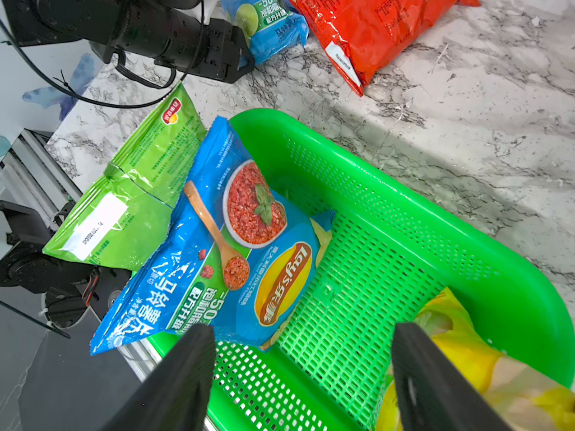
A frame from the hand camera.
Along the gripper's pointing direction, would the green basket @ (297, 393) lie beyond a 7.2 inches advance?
No
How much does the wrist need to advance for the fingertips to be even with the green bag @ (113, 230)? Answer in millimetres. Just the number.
138
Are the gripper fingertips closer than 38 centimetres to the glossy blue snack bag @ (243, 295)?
Yes
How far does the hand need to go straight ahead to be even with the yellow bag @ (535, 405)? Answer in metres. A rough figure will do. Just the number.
0.03
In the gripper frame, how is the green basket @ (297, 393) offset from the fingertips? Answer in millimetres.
1 right; 271 down; 137 forward
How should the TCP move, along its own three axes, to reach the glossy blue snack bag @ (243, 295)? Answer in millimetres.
44 left; 108 down; 116 forward
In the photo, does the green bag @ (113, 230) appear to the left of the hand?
Yes
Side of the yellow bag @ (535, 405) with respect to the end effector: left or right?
right
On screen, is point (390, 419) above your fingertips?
No
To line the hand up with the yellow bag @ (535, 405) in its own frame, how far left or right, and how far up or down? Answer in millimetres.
125 right; 86 down
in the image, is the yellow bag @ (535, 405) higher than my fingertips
No
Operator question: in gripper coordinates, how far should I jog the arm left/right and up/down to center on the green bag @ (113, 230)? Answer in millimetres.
151 left; 64 down
